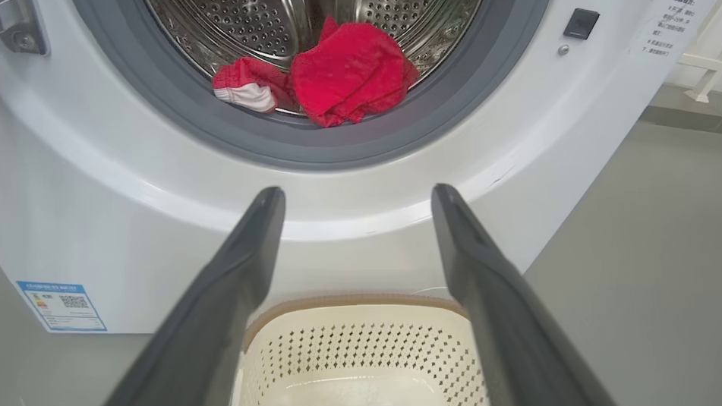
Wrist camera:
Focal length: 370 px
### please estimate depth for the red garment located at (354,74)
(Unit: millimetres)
~377 mm

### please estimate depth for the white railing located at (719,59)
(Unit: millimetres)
~1374 mm

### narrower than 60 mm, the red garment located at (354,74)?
No

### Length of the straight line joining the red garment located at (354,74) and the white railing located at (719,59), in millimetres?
~1753 mm

